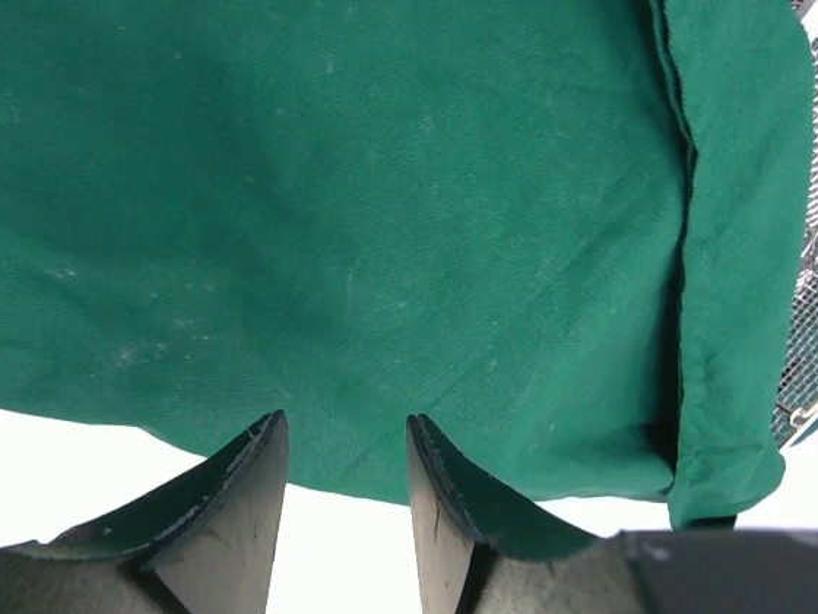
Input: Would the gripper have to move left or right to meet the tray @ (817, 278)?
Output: Right.
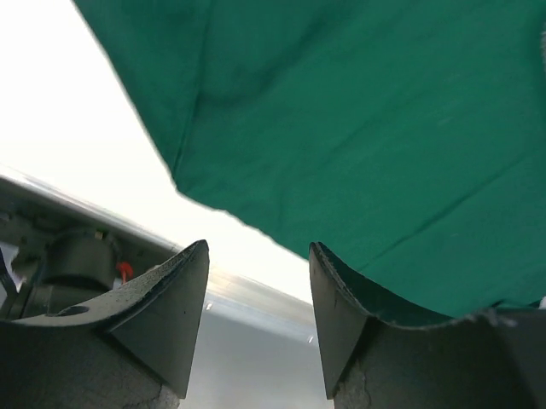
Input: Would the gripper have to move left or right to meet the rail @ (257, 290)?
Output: Left.
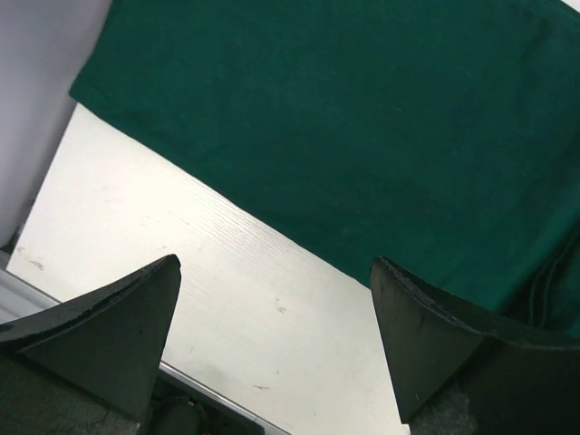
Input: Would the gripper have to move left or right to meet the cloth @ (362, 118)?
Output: Right.
